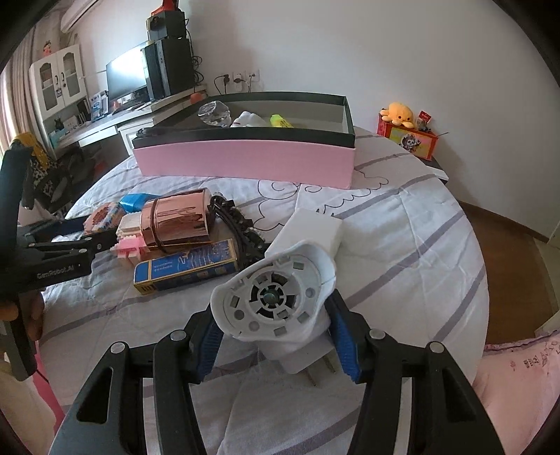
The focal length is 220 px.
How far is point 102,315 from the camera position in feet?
0.381

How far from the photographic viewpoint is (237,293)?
8.7 cm

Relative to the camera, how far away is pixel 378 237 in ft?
0.514

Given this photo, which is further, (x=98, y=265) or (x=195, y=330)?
(x=98, y=265)

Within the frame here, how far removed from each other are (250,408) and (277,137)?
0.679 ft

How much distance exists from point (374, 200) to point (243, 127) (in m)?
0.144

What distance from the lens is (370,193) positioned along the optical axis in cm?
19.8

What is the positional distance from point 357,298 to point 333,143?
135mm

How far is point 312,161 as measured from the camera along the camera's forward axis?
0.635 feet

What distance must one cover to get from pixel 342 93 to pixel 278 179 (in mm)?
1145

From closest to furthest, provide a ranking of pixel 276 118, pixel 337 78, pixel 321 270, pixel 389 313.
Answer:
pixel 321 270 → pixel 389 313 → pixel 276 118 → pixel 337 78

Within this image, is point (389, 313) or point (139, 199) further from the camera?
point (139, 199)

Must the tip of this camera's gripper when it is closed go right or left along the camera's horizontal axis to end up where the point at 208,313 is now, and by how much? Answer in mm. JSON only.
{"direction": "left", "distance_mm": 31}

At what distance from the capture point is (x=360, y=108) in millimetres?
1014

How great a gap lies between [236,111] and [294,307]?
0.416 metres

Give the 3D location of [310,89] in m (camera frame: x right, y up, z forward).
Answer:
(0.202, 0.861, 1.012)

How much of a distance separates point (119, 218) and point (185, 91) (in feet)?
3.897

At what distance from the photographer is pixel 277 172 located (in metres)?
0.212

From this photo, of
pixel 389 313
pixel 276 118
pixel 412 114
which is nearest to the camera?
pixel 389 313

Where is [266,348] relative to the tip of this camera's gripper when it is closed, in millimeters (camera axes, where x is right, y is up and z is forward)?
(-5, -13, -40)

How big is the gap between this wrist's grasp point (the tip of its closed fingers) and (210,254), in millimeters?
54

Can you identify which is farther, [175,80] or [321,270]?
[175,80]

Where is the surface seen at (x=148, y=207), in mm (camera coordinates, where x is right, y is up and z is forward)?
(-93, 24, 138)

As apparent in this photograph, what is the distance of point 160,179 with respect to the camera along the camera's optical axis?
0.244 meters

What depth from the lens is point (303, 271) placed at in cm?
9.6

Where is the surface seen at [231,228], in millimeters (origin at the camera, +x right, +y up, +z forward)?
(-34, 9, 165)

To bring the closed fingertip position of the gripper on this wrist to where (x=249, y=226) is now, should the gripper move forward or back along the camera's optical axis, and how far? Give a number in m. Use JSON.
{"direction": "forward", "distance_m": 0.041}
